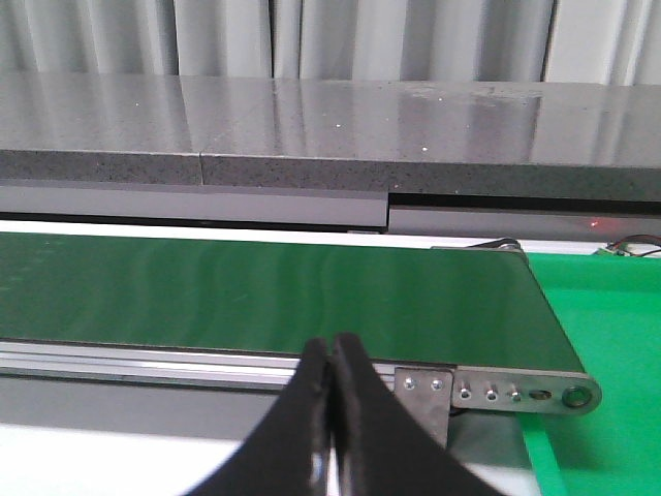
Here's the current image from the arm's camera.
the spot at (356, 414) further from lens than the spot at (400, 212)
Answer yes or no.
No

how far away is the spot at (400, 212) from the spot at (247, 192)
7.4 inches

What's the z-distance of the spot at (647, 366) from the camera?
15.5 inches

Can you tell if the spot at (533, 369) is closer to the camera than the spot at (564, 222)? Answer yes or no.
Yes

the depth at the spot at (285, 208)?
24.5 inches

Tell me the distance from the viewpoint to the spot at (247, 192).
24.3 inches

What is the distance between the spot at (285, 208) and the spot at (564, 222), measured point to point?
13.0 inches

